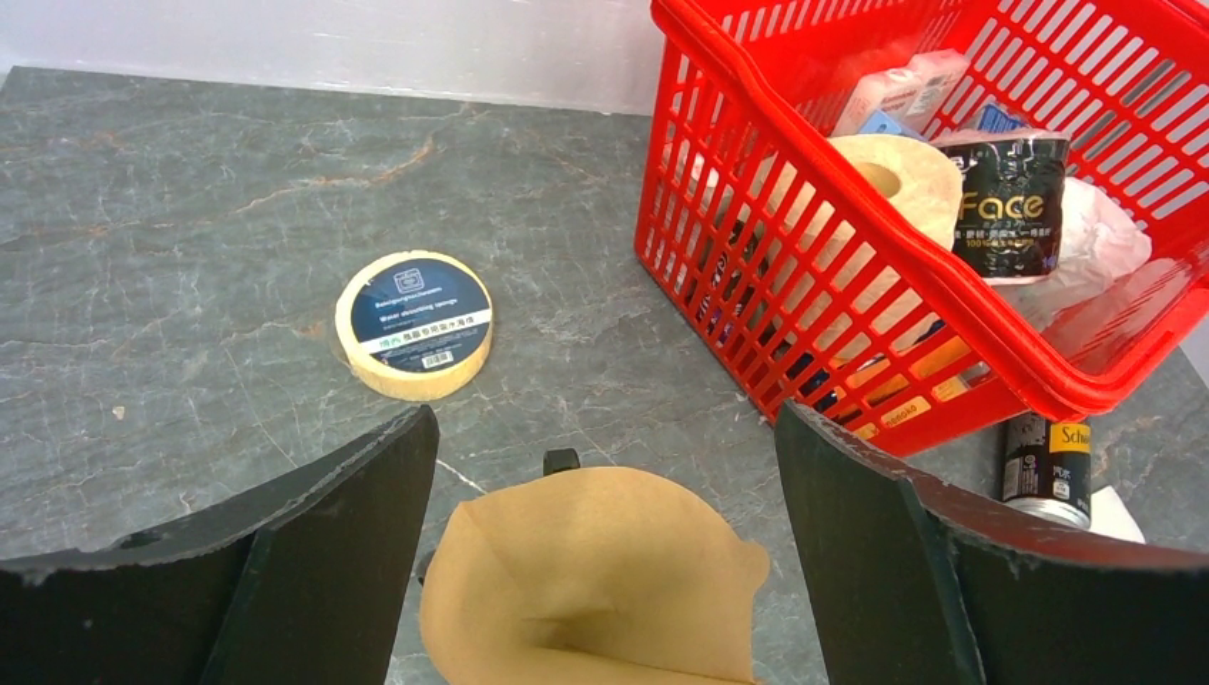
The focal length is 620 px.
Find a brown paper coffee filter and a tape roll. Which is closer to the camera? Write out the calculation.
Brown paper coffee filter: at (593, 578), depth ≈ 26.1 cm
Tape roll: at (414, 306), depth ≈ 43.4 cm
Compare the depths: 26.1 < 43.4
Closer: brown paper coffee filter
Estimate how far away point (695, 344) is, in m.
0.516
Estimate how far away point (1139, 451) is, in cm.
55.8
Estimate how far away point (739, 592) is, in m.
0.216
